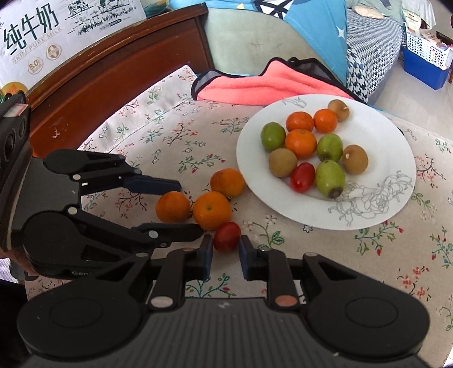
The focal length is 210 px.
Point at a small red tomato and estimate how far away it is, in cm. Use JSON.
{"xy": [226, 236], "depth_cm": 16.0}
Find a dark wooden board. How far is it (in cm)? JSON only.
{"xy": [113, 65], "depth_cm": 29.5}
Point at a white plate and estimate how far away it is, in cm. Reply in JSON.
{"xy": [368, 204], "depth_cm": 15.0}
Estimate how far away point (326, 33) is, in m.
0.23
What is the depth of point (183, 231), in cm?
16.6
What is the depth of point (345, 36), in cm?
23.3
